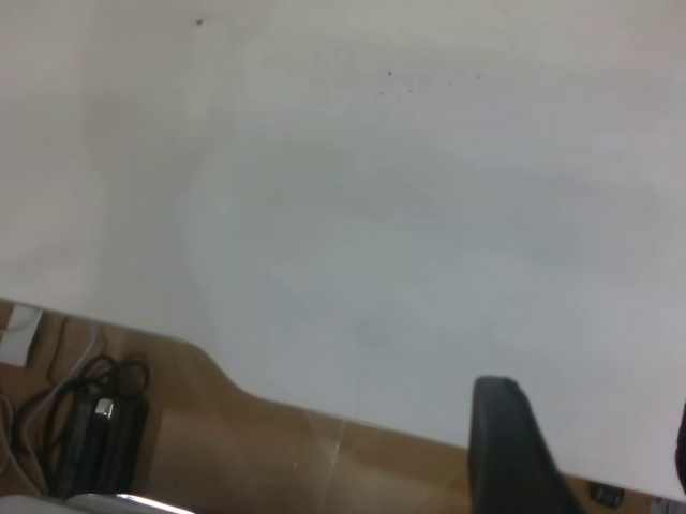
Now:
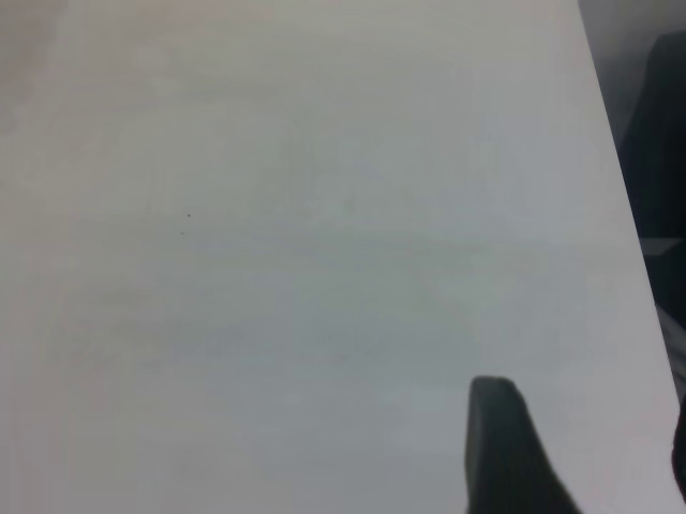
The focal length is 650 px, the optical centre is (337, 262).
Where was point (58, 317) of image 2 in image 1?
[257, 174]
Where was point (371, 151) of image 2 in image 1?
[607, 14]
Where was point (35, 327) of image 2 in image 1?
[236, 181]
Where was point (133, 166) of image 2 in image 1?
[336, 15]
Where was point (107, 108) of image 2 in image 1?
out of view
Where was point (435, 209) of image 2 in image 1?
[676, 93]
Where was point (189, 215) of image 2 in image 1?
[390, 77]
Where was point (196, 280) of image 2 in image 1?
[393, 150]
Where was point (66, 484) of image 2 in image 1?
[260, 336]
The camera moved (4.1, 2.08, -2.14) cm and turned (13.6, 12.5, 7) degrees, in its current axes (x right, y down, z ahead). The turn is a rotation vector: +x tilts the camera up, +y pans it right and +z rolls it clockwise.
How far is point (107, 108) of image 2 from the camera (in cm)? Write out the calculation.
Match in image 1: out of view, so can't triangulate
Depth by eye ≈ 58.7 cm
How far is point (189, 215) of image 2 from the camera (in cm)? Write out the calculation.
Match in image 1: (390, 77)
Lens distortion: small
Corrected for the turn = (390, 77) rotated by (-13.6, -12.5, -7) degrees = (235, 239)
Shift in x = 235 - 189 = 46 px
Pixels from centre = 235 - 337 = -102 px
Depth = (focal length × move right - pixels from centre × move ahead) / shift = (650 × 4.1 - (-102) × (-2.14)) / 46 = (2665 - 218.28) / 46 = 2446.72 / 46 = 53.2 cm
